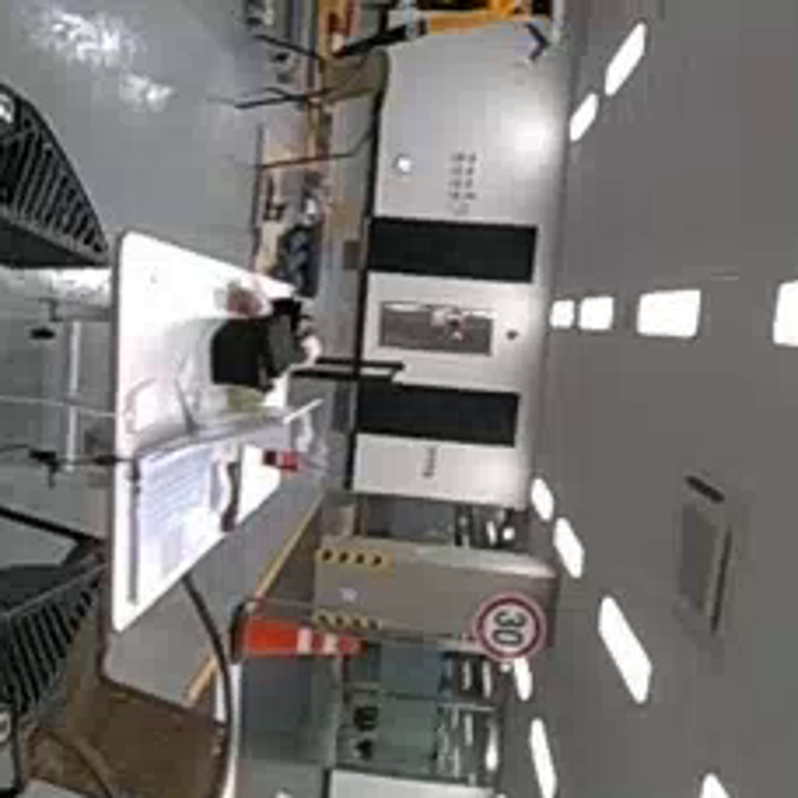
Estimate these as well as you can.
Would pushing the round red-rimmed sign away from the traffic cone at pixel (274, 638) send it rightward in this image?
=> Yes
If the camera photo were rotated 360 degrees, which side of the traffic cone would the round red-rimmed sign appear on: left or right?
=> Right
